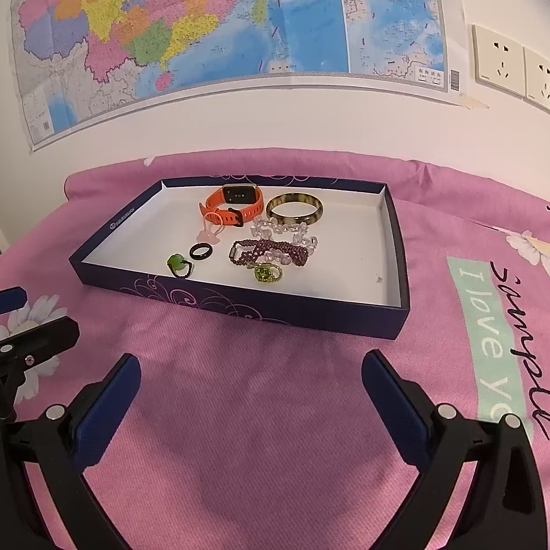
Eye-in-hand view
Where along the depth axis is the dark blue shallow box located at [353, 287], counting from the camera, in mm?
202

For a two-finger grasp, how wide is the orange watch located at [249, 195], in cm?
7.2

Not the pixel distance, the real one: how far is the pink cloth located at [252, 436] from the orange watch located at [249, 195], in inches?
10.1

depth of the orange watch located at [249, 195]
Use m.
0.310

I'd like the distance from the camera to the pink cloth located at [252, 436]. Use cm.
13.1

